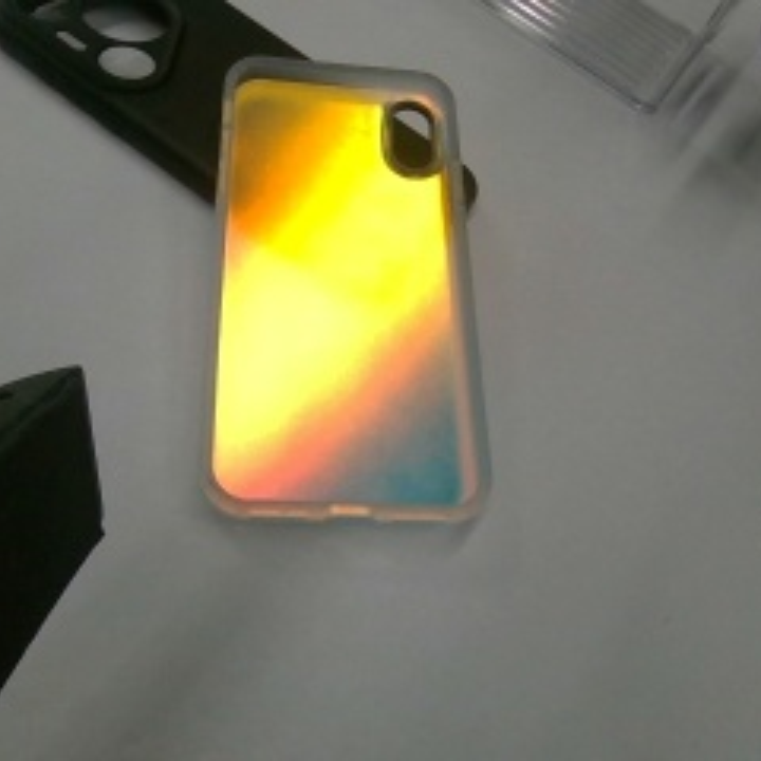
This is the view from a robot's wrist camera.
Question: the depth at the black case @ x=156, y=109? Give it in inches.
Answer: 8.6 in.

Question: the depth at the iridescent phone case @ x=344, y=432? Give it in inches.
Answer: 7.4 in.

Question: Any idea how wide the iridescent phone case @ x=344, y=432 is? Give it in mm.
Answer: 76 mm.

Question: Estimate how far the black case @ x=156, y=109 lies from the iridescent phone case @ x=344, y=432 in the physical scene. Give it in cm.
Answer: 12.2 cm.

